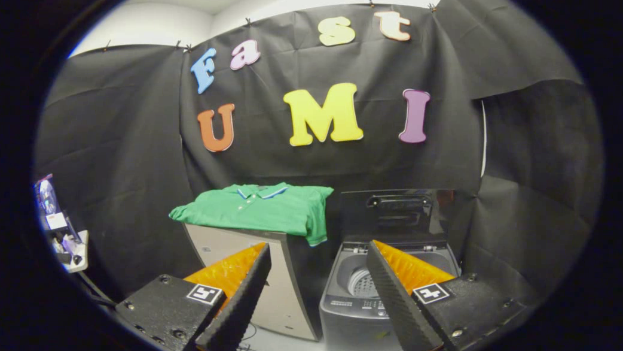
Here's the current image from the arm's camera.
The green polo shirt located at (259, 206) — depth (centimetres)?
Approx. 48.6 centimeters

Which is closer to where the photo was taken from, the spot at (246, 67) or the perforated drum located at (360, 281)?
The perforated drum located at (360, 281)

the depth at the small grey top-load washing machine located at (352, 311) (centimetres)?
Approx. 32.3 centimeters

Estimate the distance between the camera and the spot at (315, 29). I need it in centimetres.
Approx. 73.4 centimeters

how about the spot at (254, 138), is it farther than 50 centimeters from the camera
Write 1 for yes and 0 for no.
1

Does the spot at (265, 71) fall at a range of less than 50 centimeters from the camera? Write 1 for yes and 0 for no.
0

